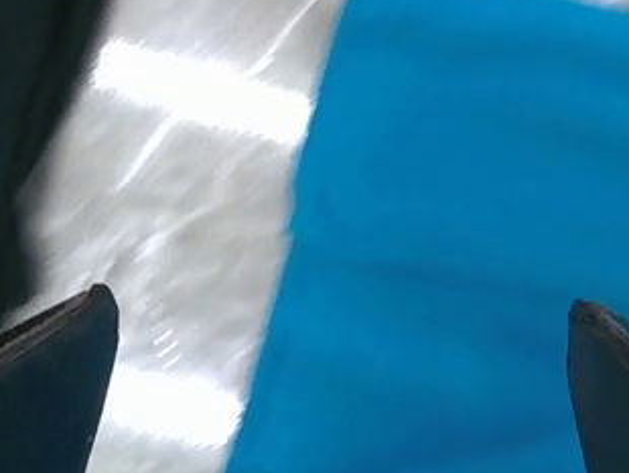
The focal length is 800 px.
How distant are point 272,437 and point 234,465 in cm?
1.7

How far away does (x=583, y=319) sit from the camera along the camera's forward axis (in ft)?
0.450

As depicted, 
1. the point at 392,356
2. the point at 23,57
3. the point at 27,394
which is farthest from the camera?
the point at 392,356

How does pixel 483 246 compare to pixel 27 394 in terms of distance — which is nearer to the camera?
pixel 27 394

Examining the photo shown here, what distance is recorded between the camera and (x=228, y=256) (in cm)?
27.7

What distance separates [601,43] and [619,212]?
0.058 metres

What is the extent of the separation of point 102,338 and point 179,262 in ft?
0.436

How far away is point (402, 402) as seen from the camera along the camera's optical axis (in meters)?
0.276

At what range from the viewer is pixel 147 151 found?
0.276 meters

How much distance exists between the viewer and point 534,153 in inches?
10.57

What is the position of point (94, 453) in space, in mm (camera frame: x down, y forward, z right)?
(75, 281, -76)

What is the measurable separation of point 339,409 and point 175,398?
0.187 feet

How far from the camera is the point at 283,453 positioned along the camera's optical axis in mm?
278

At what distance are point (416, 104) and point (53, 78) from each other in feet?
0.393

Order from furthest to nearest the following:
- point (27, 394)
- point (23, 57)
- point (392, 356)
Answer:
point (392, 356), point (23, 57), point (27, 394)

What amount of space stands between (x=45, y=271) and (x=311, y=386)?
3.91 inches

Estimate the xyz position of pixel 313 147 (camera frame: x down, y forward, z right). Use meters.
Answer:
(-0.031, 0.274, 0.000)

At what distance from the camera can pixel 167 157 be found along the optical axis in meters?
0.276

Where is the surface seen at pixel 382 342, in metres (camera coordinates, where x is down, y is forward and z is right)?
(0.036, 0.275, 0.024)

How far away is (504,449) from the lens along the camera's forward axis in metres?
0.275

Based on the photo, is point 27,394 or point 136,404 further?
point 136,404

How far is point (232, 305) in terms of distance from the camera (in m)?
0.277
